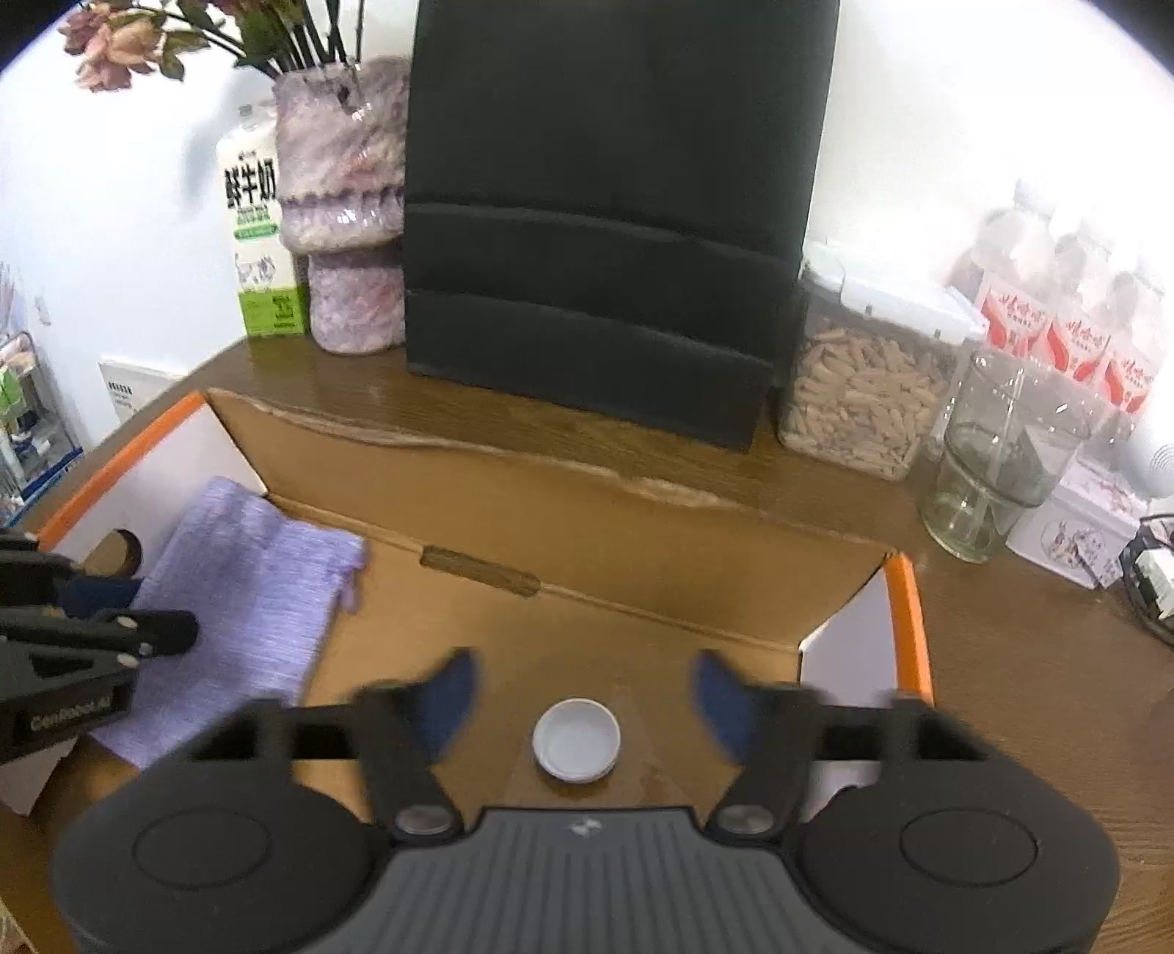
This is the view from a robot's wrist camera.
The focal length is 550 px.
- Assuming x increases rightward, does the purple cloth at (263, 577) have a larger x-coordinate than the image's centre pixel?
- no
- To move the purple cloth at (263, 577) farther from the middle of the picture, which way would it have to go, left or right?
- left
